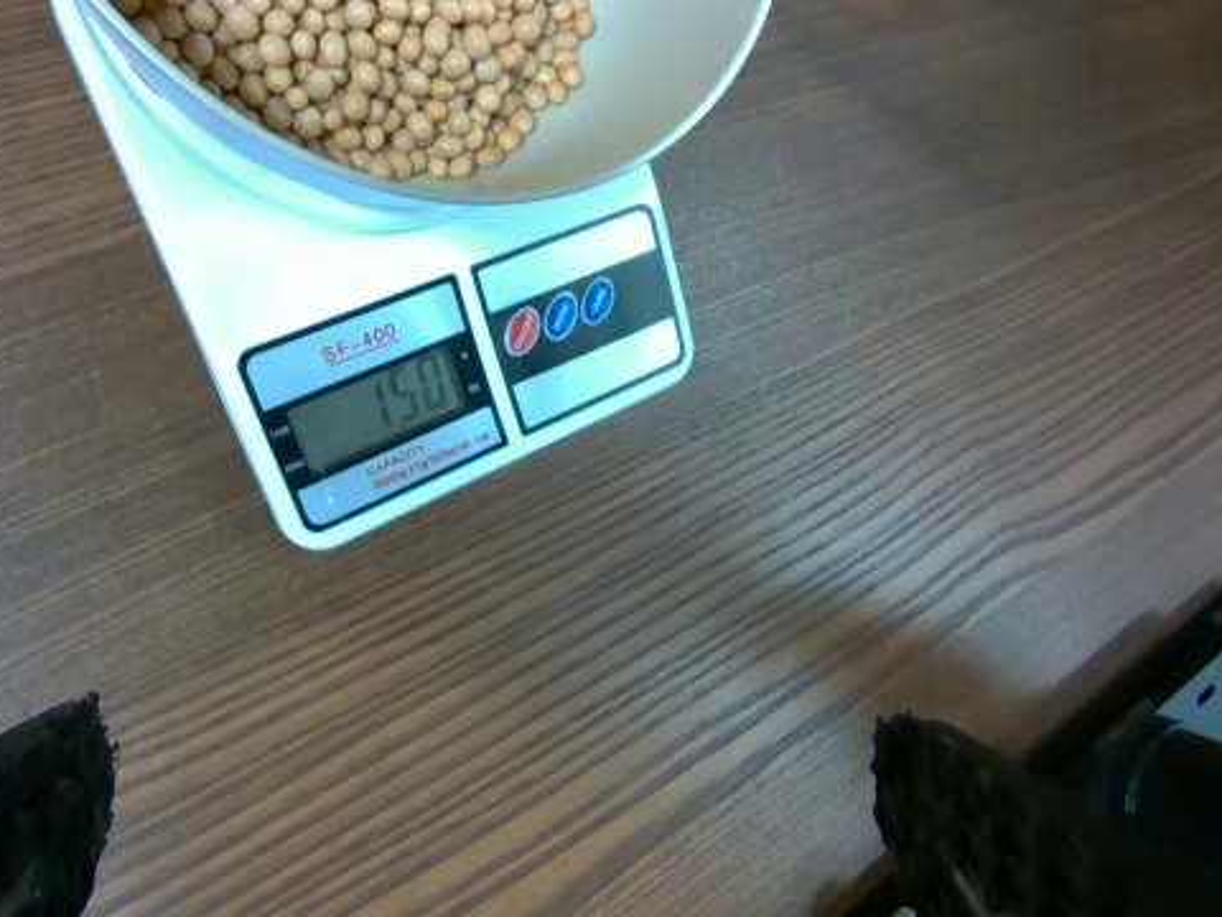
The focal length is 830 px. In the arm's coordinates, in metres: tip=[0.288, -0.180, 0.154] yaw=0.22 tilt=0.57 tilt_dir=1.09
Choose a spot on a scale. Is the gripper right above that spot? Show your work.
Scale: at (428, 334)
Where the gripper would land: (297, 554)
Error right in the picture ≈ 0.035 m
Error up in the picture ≈ 0.066 m
Picture right, in the arm's axes = (cos(yaw), sin(yaw)) = (cos(0.22), sin(0.22)) = (0.976, 0.218)
Picture up, in the arm's axes = (-sin(yaw), cos(yaw)) = (-0.218, 0.976)
Move = error right · picture right + error up · picture up = 0.035 · (0.976, 0.218) + 0.066 · (-0.218, 0.976) = (0.020, 0.072) m
Goal = tip + move = (0.288, -0.180) + (0.020, 0.072) = (0.308, -0.108) m
Length of the move = √(0.020² + 0.072²) = 0.075 m
Lined up (within 0.02 m)? 0.075 ≥ 0.02, so no
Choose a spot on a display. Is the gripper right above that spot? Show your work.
Display: at (362, 419)
Where the gripper would land: (297, 554)
Error right in the picture ≈ 0.016 m
Error up in the picture ≈ 0.041 m
Picture right, in the arm's axes = (cos(yaw), sin(yaw)) = (cos(0.22), sin(0.22)) = (0.976, 0.218)
Picture up, in the arm's axes = (-sin(yaw), cos(yaw)) = (-0.218, 0.976)
Move = error right · picture right + error up · picture up = 0.016 · (0.976, 0.218) + 0.041 · (-0.218, 0.976) = (0.007, 0.044) m
Goal = tip + move = (0.288, -0.180) + (0.007, 0.044) = (0.295, -0.136) m
Length of the move = √(0.007² + 0.044²) = 0.045 m
Lined up (within 0.02 m)? 0.045 ≥ 0.02, so no
